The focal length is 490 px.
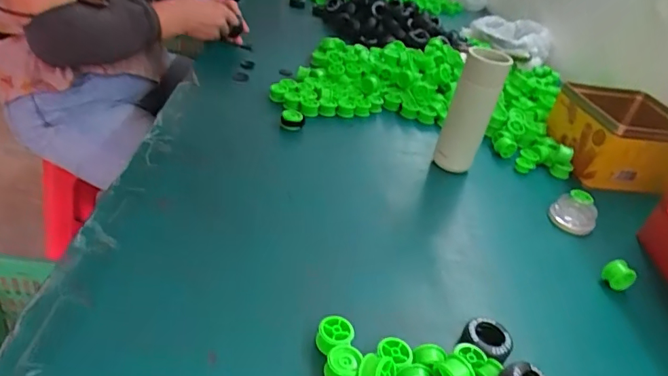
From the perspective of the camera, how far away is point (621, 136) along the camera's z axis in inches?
31.82

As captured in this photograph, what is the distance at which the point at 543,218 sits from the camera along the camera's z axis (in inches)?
30.21

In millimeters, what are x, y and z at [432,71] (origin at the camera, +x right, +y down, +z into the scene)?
(217, -256, 1081)

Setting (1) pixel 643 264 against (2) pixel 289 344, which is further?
(1) pixel 643 264

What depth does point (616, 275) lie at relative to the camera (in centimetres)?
63.5

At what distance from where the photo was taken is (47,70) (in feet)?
2.996

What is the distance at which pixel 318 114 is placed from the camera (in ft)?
3.138

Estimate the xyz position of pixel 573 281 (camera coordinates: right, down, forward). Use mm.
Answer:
(319, 124, 655)

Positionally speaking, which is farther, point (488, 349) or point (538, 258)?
point (538, 258)

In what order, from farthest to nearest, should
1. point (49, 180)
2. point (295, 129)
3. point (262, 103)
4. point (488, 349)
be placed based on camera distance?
point (49, 180) > point (262, 103) > point (295, 129) > point (488, 349)

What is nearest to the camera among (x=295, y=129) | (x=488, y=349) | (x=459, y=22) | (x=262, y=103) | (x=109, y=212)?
(x=488, y=349)

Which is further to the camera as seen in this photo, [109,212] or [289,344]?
[109,212]

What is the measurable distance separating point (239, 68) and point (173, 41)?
15.24 inches

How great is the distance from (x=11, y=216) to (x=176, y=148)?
125.9cm

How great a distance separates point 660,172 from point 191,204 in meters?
0.768

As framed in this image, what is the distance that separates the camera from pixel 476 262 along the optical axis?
2.137ft

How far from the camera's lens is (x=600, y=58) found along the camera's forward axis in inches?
46.06

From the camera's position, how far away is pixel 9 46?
0.884 m

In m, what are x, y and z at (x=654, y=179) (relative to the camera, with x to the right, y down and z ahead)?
(0.551, -0.015, 0.845)

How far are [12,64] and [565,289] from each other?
39.48 inches

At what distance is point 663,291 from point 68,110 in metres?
1.073

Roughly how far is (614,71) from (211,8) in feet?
3.159

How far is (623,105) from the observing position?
38.27 inches
